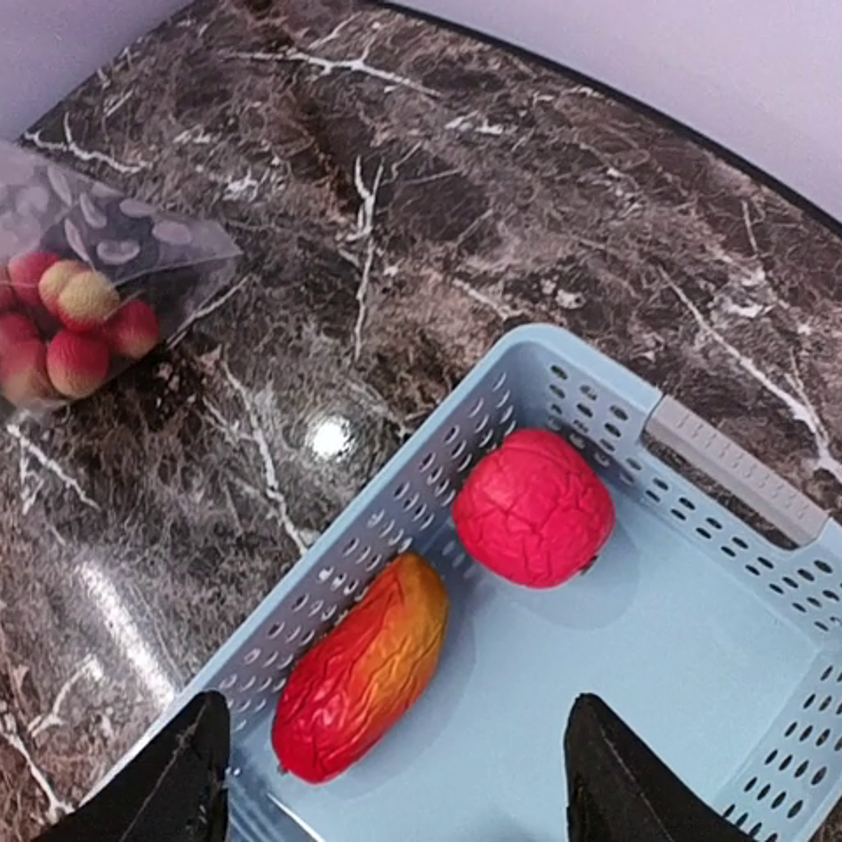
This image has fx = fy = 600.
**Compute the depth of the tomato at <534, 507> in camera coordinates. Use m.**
That's 0.228 meters.

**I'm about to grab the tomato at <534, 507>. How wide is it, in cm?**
That'd be about 6.2 centimeters.

